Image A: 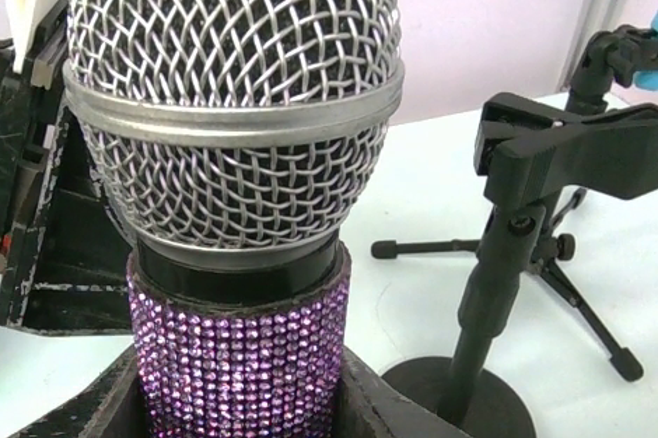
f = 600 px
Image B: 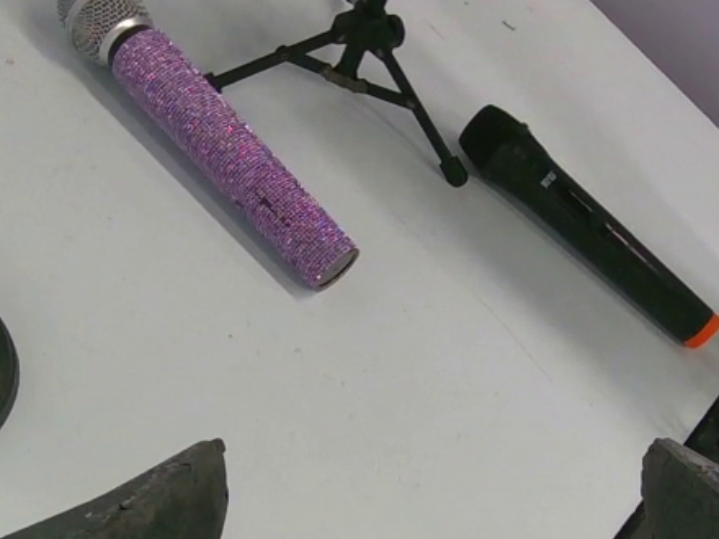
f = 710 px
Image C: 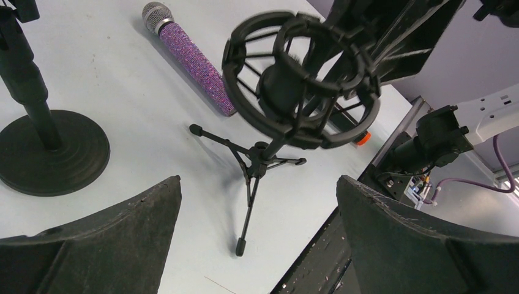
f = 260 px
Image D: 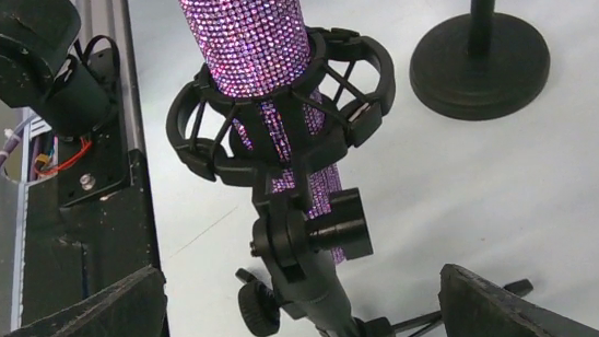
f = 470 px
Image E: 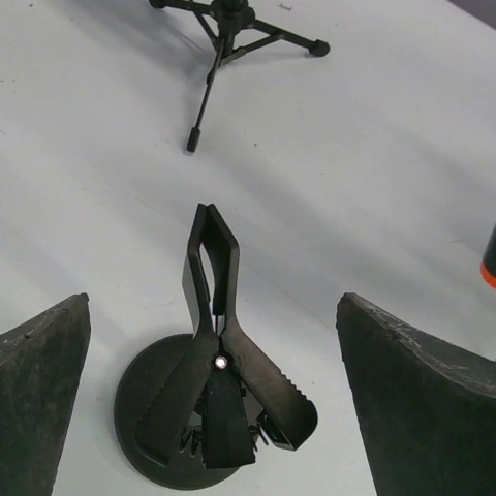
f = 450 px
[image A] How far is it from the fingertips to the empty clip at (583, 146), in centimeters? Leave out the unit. 17.4
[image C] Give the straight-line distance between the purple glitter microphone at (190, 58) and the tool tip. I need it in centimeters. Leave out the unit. 34.2
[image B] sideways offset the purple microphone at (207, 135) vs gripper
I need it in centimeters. left 13.7
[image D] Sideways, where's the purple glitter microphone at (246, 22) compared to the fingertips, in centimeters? left 1.8
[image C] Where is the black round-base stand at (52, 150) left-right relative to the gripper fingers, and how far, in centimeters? left 23.7
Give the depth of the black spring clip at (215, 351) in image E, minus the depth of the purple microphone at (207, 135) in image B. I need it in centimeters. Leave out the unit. -28.8
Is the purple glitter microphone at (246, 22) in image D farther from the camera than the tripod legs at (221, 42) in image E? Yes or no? No.
